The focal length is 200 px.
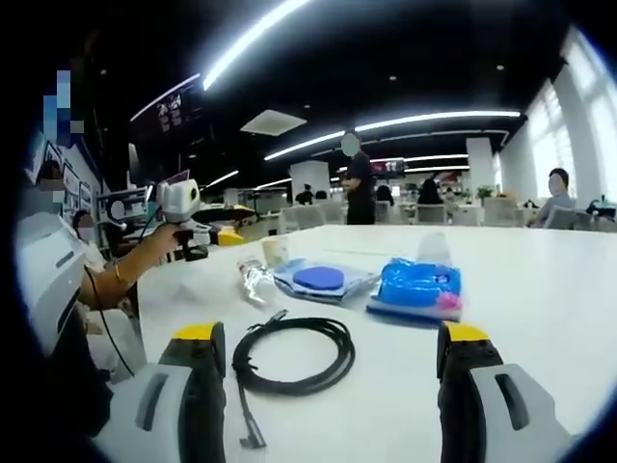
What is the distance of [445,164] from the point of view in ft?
15.013

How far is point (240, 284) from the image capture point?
16.67 inches

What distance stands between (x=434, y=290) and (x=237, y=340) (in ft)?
0.845

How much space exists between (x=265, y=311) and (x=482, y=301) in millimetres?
344

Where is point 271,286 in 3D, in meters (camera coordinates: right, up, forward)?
(-0.089, -0.084, 0.312)

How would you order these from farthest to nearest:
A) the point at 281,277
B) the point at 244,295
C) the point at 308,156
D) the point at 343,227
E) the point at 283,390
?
the point at 308,156
the point at 343,227
the point at 281,277
the point at 244,295
the point at 283,390

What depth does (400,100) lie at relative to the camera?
335.7 cm

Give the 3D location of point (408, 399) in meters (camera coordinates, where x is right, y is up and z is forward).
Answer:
(0.067, -0.137, 0.118)

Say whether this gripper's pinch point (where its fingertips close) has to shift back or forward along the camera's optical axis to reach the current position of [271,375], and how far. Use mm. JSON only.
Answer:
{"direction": "forward", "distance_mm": 34}

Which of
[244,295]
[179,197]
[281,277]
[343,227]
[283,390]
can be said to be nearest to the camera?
[283,390]

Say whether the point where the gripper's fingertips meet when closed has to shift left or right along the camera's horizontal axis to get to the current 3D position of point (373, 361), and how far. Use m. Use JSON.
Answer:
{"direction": "right", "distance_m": 0.036}

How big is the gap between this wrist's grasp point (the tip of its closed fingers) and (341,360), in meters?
0.080

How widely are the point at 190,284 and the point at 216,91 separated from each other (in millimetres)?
3602

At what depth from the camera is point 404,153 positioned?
16.271 feet

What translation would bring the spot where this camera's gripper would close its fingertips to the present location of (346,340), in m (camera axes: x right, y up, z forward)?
(0.010, -0.061, 0.074)

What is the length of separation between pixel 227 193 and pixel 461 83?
6.107m

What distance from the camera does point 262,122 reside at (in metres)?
3.647

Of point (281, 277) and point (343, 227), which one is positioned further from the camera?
point (343, 227)

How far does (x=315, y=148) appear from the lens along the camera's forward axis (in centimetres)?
523.4

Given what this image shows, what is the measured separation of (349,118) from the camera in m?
4.179

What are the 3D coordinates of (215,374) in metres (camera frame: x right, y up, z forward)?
(-0.047, -0.059, 0.062)

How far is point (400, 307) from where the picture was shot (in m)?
0.243

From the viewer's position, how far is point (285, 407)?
0.123 meters

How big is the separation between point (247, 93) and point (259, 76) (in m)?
0.496

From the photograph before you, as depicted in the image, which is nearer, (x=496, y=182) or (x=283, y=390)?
(x=283, y=390)

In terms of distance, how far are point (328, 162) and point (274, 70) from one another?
3.273 meters

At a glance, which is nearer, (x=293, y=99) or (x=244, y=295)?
(x=244, y=295)
